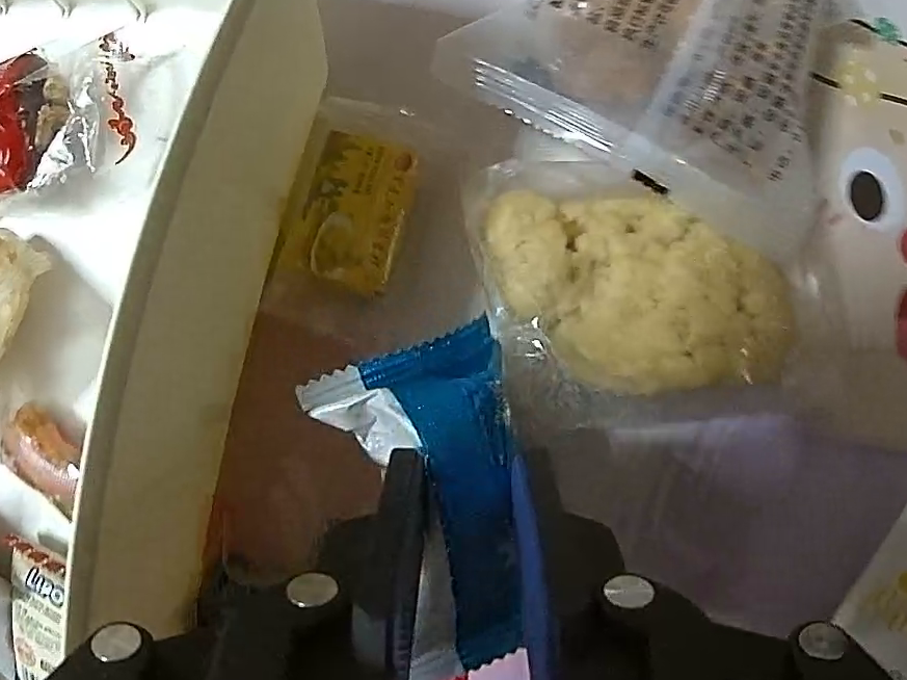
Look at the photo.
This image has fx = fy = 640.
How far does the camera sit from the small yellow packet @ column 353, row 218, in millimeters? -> Around 169 millimeters.
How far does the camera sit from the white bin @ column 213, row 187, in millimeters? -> Around 118 millimeters.
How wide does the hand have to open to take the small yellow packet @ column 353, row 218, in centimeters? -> I'd say 3 centimeters.
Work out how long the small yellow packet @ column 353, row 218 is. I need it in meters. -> 0.04 meters.
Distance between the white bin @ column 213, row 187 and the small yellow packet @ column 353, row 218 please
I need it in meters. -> About 0.06 meters, straight-line.
